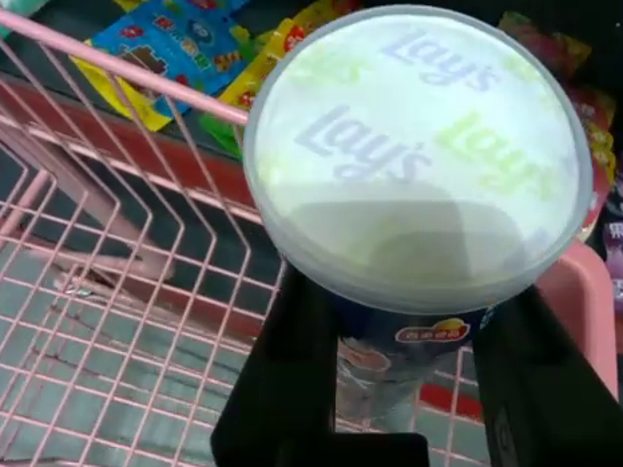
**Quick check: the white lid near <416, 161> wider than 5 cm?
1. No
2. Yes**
2.

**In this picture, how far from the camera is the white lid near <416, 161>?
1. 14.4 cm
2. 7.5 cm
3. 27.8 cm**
2.

